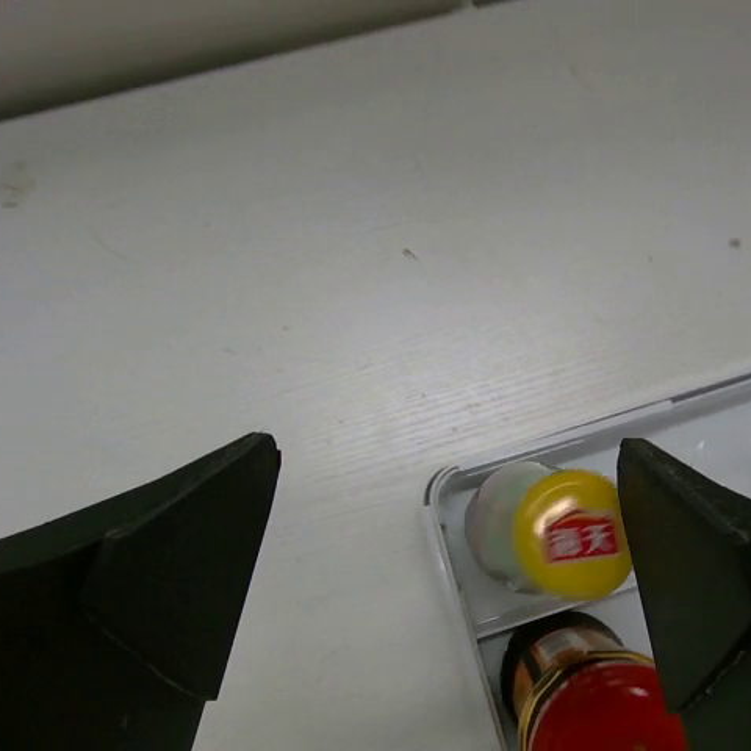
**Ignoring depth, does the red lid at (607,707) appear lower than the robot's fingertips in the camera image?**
Yes

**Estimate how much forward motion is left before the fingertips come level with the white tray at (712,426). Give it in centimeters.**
Approximately 12 centimeters

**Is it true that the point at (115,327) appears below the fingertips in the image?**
No

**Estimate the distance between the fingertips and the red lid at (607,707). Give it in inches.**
Approximately 4 inches

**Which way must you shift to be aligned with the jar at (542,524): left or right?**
Right

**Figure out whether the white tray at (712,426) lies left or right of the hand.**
Right

